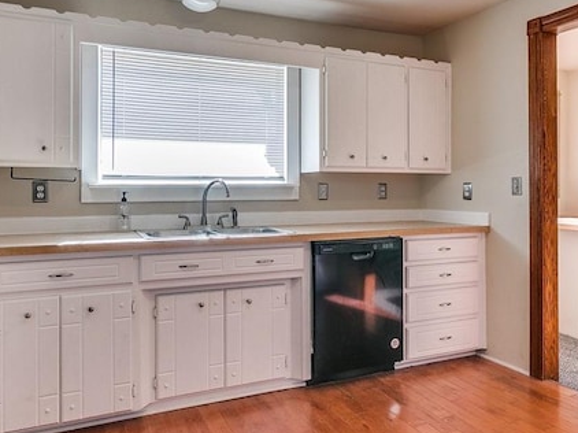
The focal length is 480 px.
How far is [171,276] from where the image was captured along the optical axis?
255 centimetres

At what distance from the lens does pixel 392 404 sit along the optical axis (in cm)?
271

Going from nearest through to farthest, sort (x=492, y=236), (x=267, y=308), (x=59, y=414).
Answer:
1. (x=59, y=414)
2. (x=267, y=308)
3. (x=492, y=236)

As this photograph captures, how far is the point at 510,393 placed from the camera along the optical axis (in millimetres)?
2842

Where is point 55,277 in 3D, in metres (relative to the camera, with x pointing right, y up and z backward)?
(-1.10, -0.28, -2.33)

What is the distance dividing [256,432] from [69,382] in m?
0.92

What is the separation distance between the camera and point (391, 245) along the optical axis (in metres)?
3.06

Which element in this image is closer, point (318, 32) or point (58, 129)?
point (58, 129)

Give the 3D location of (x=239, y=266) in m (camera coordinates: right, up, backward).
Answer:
(-0.28, -0.27, -2.70)

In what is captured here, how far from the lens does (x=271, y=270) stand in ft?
9.15

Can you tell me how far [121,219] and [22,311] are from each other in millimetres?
827

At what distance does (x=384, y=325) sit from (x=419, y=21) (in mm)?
2268

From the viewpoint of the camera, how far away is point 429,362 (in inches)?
131

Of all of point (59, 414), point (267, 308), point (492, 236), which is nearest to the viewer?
point (59, 414)

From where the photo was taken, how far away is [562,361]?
11.0ft

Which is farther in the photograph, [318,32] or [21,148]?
[318,32]

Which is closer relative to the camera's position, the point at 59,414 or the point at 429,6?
the point at 59,414

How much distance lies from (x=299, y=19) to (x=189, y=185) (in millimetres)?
1469

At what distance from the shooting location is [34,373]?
2303 mm

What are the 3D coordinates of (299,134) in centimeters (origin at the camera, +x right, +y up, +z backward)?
(8, 60, -350)

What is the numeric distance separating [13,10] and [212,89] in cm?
122

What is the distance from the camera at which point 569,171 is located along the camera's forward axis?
205 inches

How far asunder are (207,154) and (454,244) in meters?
1.79
